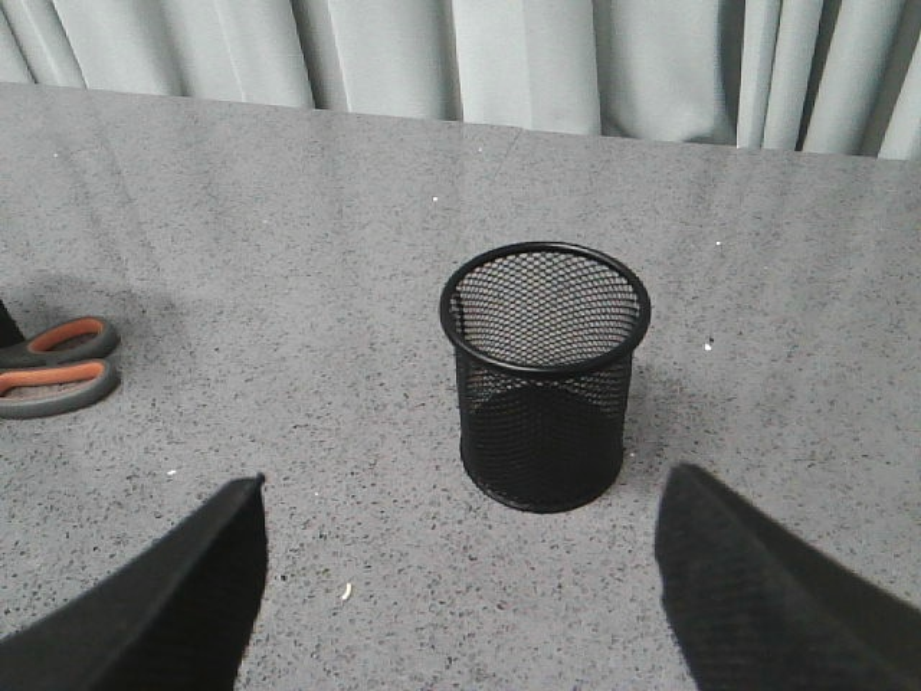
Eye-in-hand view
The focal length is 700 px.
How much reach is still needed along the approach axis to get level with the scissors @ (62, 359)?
0.296 meters

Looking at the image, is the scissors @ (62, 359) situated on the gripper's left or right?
left

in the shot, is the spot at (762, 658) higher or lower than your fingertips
lower

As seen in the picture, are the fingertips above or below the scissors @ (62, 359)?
below

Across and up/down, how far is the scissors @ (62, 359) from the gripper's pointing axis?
left by 0.237 meters and down by 0.094 meters

